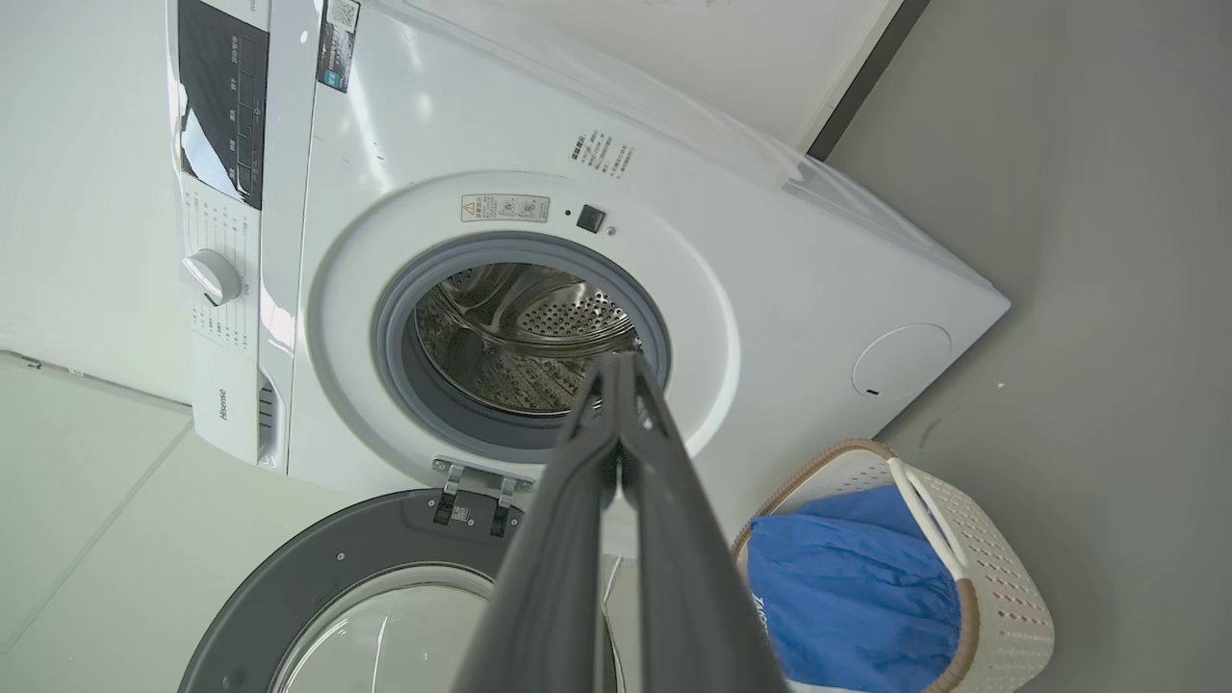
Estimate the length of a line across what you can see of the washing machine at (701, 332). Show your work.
Physical span ≈ 89.4 cm
Edges: (193, 346), (989, 325)
Span in the image = √((989 - 193)² + (346 - 325)²) = 796 px
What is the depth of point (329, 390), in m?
0.558
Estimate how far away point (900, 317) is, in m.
0.503
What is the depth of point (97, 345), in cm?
113.5
